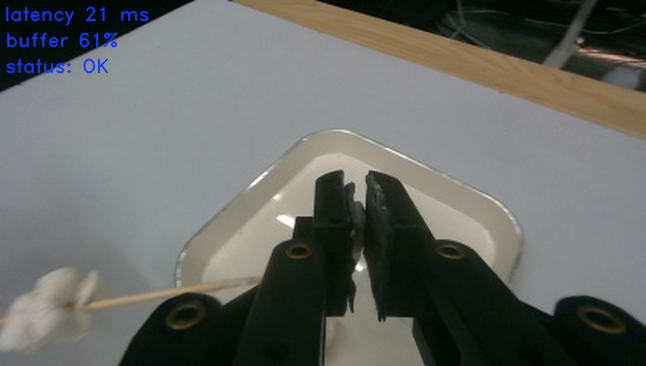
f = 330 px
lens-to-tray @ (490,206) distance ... 0.194 metres.
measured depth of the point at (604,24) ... 1.455 metres.
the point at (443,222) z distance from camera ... 0.205 metres.
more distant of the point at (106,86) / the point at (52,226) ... The point at (106,86).
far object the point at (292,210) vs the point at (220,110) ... The point at (220,110).
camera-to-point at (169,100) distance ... 0.308 metres.
